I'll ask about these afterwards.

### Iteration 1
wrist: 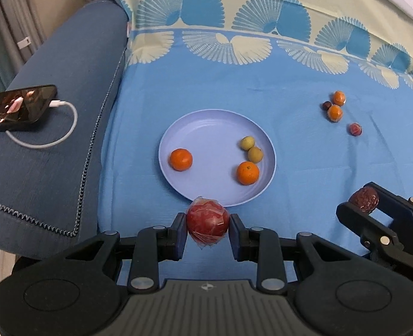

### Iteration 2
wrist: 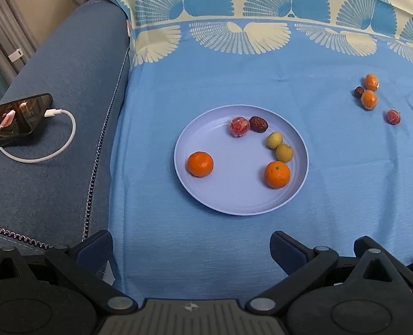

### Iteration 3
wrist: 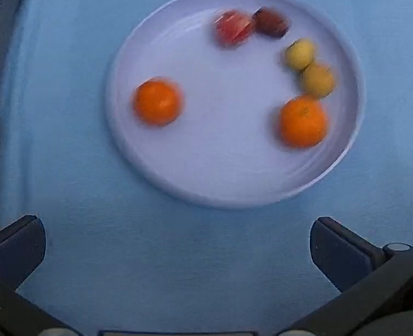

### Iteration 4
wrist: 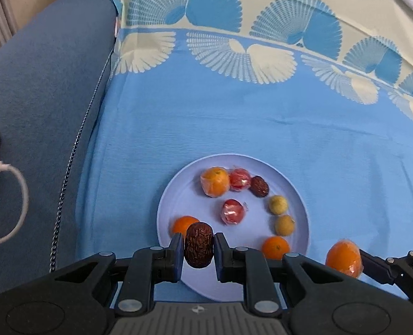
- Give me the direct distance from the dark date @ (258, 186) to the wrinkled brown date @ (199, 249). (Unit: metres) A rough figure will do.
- 0.20 m
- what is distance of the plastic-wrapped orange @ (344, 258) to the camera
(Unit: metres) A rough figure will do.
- 0.15 m
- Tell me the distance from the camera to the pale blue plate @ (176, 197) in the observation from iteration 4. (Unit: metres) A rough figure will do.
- 0.30 m
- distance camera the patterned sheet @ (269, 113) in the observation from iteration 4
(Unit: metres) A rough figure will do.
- 0.42 m
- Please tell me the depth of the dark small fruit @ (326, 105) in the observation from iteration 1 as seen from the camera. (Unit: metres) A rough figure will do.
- 0.47 m
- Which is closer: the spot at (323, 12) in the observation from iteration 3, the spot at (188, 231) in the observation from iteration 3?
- The spot at (188, 231) in the observation from iteration 3
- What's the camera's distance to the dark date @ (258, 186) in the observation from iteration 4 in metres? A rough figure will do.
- 0.31 m
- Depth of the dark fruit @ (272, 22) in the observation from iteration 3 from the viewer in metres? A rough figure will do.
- 0.33 m
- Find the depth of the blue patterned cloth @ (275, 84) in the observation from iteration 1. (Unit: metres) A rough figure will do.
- 0.51 m
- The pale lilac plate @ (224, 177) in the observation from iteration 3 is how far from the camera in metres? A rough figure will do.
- 0.30 m
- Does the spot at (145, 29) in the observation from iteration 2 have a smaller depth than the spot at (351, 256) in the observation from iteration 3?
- No
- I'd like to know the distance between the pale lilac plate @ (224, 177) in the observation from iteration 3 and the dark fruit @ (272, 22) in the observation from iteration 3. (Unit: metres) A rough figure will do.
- 0.14 m
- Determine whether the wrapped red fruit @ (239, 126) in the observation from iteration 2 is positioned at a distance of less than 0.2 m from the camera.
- No
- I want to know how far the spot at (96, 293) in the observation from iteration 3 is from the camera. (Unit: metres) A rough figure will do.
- 0.28 m
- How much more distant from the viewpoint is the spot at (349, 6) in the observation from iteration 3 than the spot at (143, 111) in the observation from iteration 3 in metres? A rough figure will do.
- 0.05 m
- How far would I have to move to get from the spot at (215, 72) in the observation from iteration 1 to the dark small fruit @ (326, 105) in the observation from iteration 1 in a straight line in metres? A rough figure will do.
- 0.29 m
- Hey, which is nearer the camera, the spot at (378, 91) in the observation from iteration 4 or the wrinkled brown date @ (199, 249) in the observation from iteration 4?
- The wrinkled brown date @ (199, 249) in the observation from iteration 4
